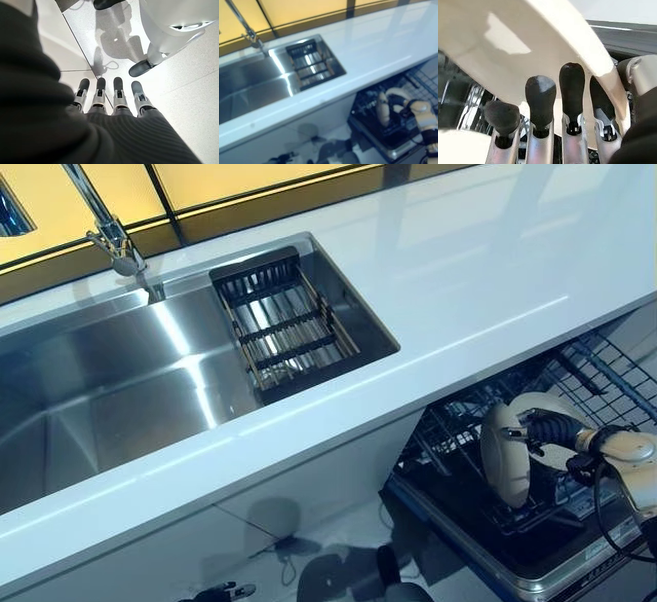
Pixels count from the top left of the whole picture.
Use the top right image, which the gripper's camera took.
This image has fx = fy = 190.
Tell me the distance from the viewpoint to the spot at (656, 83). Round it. 6 centimeters
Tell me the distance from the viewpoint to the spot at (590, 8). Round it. 27 centimeters
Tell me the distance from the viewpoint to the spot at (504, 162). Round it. 10 centimeters
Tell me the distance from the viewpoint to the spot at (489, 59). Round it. 21 centimeters
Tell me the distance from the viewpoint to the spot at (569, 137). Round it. 11 centimeters
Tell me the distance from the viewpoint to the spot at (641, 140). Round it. 5 centimeters
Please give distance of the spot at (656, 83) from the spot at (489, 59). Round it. 18 centimeters
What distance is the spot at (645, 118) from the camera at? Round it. 5 centimeters
